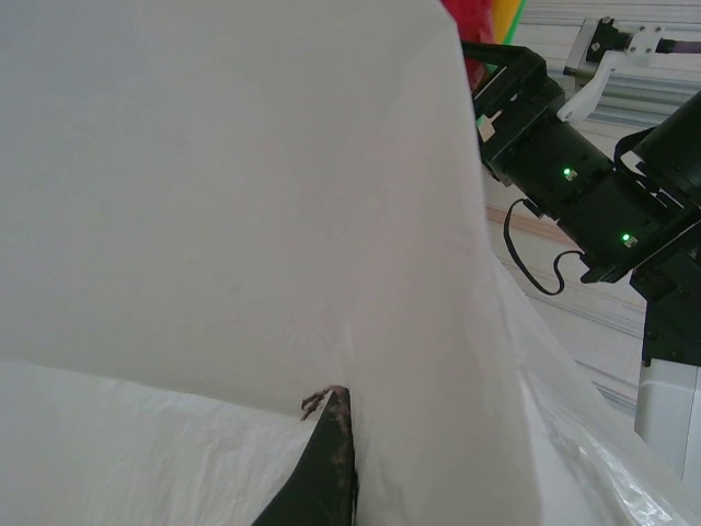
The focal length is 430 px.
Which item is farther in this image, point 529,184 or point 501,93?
point 529,184

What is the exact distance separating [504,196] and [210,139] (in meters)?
0.707

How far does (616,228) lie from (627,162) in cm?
5.7

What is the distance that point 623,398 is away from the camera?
0.668 m

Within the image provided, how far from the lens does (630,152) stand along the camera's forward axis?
304 millimetres

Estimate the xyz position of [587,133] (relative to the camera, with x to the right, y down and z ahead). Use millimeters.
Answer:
(433, -228, 759)

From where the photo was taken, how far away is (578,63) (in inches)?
11.96

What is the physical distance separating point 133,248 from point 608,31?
32.7cm

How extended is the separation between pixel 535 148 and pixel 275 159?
0.201 metres

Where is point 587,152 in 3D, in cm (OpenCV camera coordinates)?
(16.8, -7.5, 29.5)

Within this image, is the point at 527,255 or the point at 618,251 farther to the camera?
the point at 527,255

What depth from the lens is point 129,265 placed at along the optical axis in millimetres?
204

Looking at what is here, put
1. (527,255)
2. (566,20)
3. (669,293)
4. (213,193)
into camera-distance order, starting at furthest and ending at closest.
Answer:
(527,255) > (566,20) > (669,293) > (213,193)

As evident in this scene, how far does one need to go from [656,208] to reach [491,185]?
565 mm

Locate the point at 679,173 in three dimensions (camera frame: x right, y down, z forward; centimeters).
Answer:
(20.6, -5.4, 26.1)

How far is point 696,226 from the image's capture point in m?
0.266

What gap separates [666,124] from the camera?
271 millimetres

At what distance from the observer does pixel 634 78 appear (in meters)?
0.697

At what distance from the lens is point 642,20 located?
22.78 inches

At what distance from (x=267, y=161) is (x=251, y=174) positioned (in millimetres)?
10

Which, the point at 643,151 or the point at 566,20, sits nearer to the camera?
the point at 643,151

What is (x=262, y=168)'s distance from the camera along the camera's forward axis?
0.678 feet

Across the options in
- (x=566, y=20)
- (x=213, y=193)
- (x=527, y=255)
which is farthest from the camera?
(x=527, y=255)
